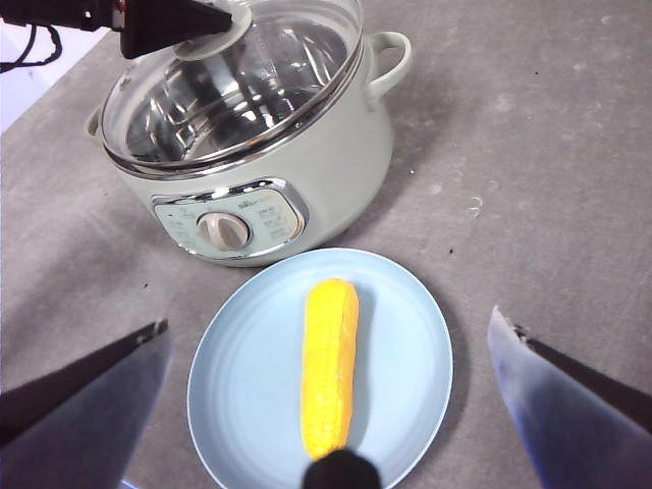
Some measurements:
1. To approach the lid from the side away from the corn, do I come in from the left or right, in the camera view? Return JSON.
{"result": "left"}
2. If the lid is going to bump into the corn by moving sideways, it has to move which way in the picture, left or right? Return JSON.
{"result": "right"}
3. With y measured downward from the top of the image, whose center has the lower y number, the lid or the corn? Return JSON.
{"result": "the lid"}
